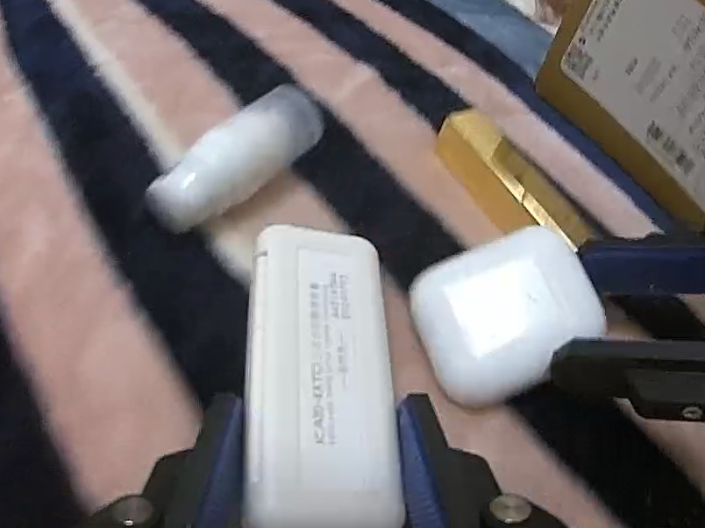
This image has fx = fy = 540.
**If a strip of tape covers one side edge of the picture far enough to hide the small white bottle near x=236, y=157 but not the gold bar, which edge is it on: left or right?**
left

**When shrinking the frame from the left edge only, which survives the crop longest, the small white bottle near x=236, y=157 or the gold bar?**
the gold bar

